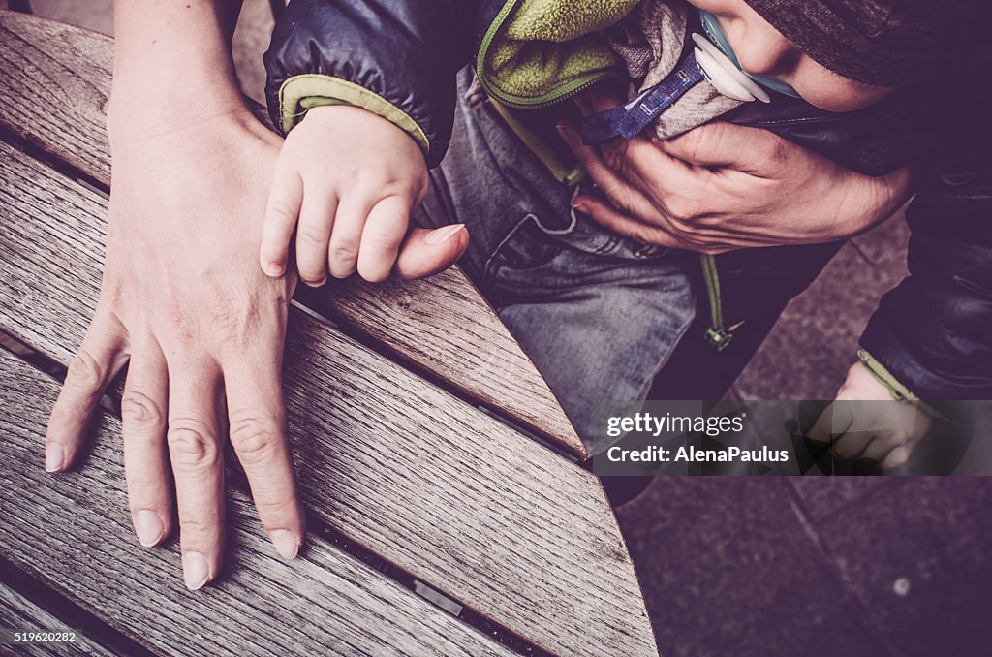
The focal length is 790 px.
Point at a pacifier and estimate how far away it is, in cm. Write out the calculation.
Location: (732, 62)
Opposite edges: (699, 21), (800, 97)
Size in the image = sqrt((800 - 699)^2 + (97 - 21)^2) = 126 px
Actual size ≈ 5.1 cm
Depth = focal length * actual size / size in the image = 790 * 5.1 / 126 = 32.0 cm
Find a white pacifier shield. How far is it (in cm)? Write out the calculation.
Location: (727, 74)
Opposite edges: (693, 40), (770, 101)
Size in the image = sqrt((770 - 693)^2 + (101 - 40)^2) = 98 px
Actual size ≈ 4.1 cm
Depth = focal length * actual size / size in the image = 790 * 4.1 / 98 = 33.1 cm
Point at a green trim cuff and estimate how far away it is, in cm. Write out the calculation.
Location: (344, 95)
Opposite edges: (279, 89), (429, 140)
Size in the image = sqrt((429 - 279)^2 + (140 - 89)^2) = 158 px
Actual size ≈ 6.2 cm
Depth = focal length * actual size / size in the image = 790 * 6.2 / 158 = 31.0 cm
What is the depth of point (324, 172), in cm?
30.0
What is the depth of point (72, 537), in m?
0.325
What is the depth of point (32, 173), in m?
0.343
